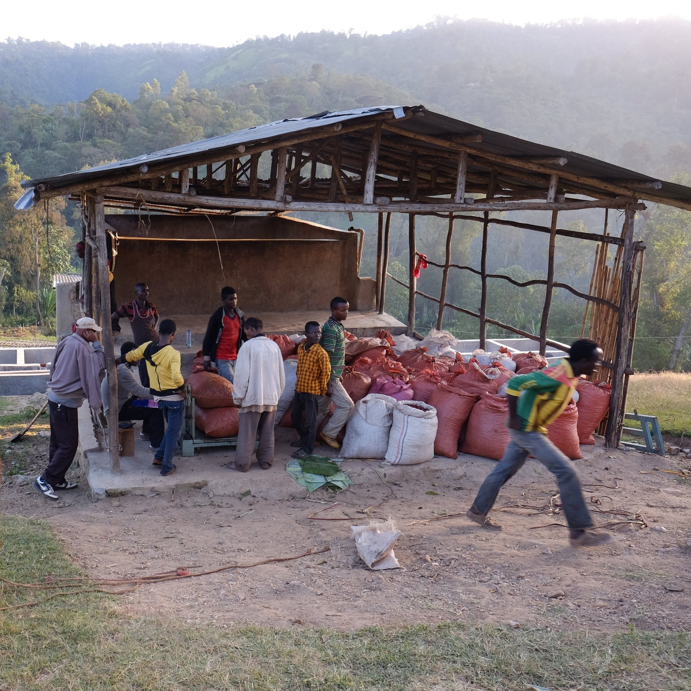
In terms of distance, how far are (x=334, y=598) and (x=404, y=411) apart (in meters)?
2.60

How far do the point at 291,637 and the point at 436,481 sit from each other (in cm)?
306

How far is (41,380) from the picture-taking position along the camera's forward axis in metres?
13.4

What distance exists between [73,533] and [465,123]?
4.92m

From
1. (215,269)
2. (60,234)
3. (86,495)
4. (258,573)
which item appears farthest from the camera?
(60,234)

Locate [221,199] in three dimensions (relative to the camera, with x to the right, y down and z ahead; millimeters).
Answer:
(-1149, -1361, 6172)

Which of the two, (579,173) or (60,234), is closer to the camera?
(579,173)

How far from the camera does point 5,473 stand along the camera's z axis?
6738 millimetres

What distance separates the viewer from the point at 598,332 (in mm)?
7734

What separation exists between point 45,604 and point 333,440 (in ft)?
11.0

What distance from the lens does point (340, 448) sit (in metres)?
6.54

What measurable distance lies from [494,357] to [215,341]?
3.41 meters

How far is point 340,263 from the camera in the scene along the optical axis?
11.1m

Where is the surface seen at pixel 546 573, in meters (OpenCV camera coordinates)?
(1.24, 1.41, 4.10)

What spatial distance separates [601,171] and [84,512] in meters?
5.89

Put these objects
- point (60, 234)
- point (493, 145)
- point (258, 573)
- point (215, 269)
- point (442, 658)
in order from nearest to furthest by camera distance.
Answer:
point (442, 658)
point (258, 573)
point (493, 145)
point (215, 269)
point (60, 234)

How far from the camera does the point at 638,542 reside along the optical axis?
4613mm

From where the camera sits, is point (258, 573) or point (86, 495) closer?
point (258, 573)

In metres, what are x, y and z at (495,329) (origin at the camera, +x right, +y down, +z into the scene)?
(8.79, -0.94, 38.94)

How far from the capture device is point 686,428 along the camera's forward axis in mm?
8961

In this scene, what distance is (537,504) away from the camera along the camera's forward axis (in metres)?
5.54

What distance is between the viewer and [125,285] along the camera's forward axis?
955 centimetres

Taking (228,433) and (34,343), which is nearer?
(228,433)
